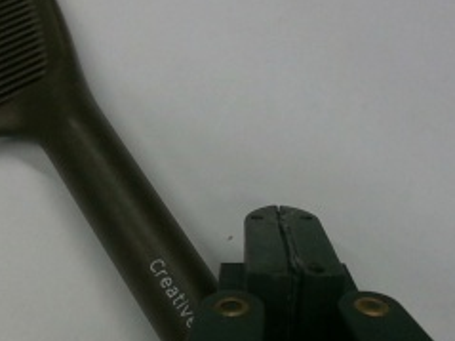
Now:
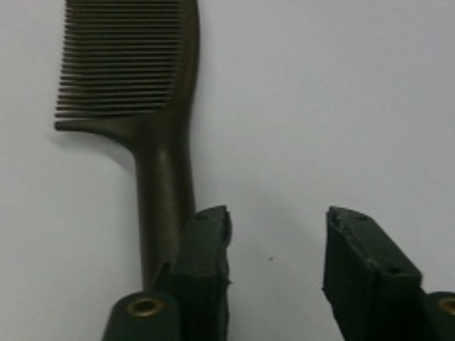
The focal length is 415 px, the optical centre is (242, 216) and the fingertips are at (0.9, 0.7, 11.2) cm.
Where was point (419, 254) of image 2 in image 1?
[417, 213]
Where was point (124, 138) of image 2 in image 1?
[14, 127]
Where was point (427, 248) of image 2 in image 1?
[426, 205]
